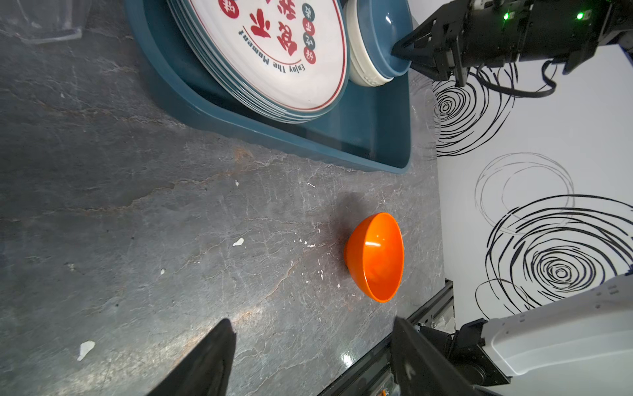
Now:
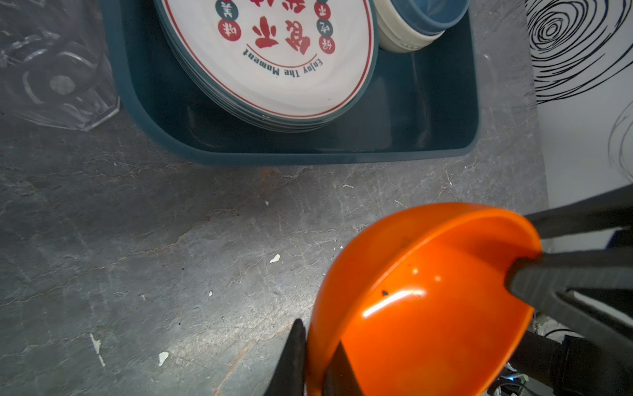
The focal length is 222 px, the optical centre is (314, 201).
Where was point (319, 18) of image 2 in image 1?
[306, 32]
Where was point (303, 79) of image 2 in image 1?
[288, 76]
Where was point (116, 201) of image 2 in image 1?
[55, 140]
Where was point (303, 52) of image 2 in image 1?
[290, 54]
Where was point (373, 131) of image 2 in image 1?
[334, 142]
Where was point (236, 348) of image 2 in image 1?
[184, 339]
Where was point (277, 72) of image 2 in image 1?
[267, 61]
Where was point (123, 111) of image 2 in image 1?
[86, 39]
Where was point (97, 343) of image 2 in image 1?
out of view
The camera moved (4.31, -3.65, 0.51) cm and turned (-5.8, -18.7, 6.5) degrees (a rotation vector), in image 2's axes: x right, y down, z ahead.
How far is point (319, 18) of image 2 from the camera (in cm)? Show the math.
Match in image 1: (306, 32)
Lens distortion: small, but non-square pixels can throw off triangulation
Estimated depth ≈ 22.7 cm
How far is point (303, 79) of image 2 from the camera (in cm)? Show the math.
Match in image 1: (288, 76)
Lens distortion: small, but non-square pixels can throw off triangulation
Estimated depth ≈ 21.6 cm
